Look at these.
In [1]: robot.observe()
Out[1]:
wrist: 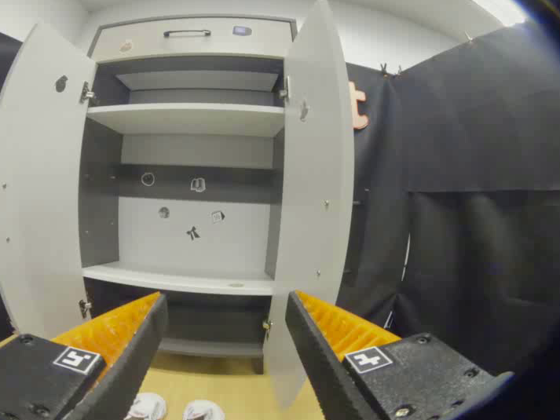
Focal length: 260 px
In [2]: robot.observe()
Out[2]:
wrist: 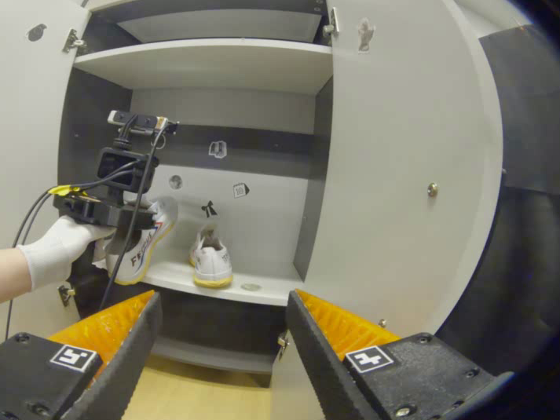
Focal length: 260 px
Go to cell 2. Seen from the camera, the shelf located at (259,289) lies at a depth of 42.1 centimetres.
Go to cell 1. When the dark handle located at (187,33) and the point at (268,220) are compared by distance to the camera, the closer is the dark handle located at (187,33).
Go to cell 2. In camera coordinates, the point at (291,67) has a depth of 40.2 centimetres.
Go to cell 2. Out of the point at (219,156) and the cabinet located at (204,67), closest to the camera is the cabinet located at (204,67).
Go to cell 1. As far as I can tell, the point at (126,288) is 71.1 centimetres from the camera.
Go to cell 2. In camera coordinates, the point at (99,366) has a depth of 5.6 centimetres.
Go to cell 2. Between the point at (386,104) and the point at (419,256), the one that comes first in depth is the point at (419,256).
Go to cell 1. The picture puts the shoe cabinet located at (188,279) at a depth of 57.5 centimetres.
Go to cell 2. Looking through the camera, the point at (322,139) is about 50.4 centimetres away.
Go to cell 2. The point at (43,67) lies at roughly 20.6 centimetres from the camera.
